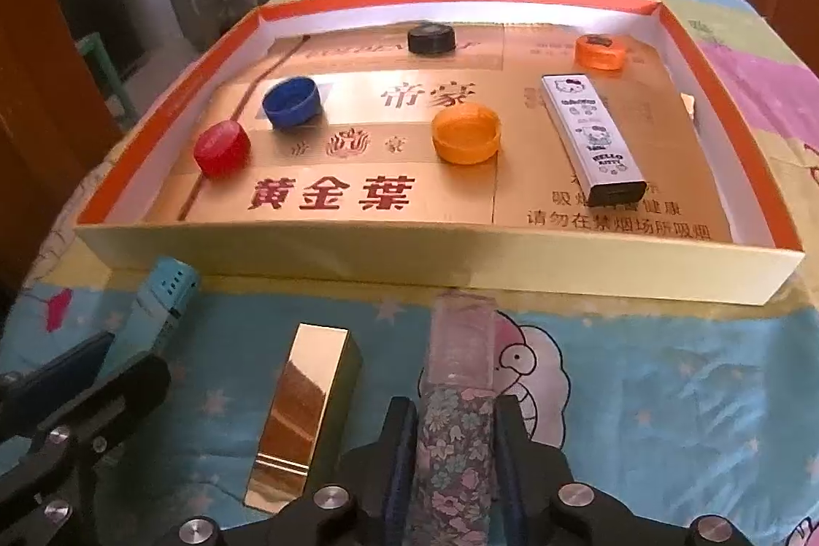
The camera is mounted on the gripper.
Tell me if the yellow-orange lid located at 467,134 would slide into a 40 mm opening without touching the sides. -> yes
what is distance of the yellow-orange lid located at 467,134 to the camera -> 189 mm
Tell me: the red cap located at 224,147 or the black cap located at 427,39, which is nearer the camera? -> the red cap
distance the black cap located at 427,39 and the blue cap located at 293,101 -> 92 mm
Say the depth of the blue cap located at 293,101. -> 208 mm
